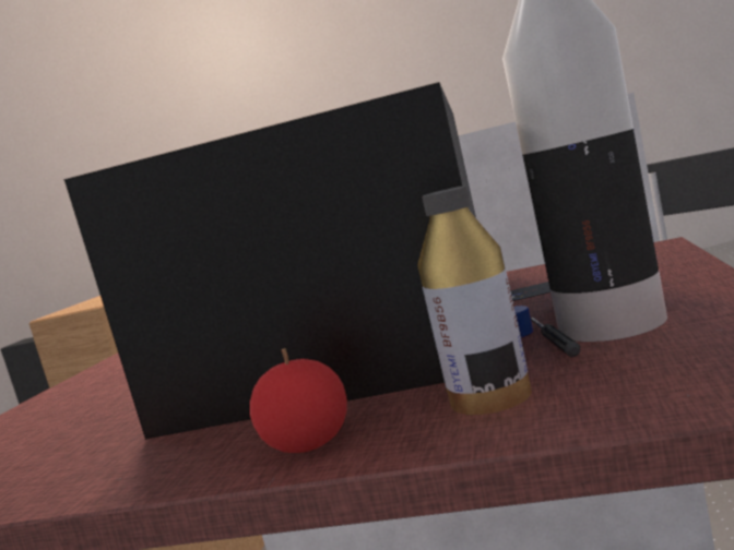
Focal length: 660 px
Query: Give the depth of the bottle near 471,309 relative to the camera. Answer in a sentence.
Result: The range from the camera to the bottle near 471,309 is 419 millimeters.
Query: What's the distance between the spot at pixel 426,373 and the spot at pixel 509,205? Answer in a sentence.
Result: Going straight from the spot at pixel 426,373 to the spot at pixel 509,205 covers 657 millimeters.
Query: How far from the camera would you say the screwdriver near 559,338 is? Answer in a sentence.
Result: Seen from the camera, the screwdriver near 559,338 lies at a depth of 509 millimeters.
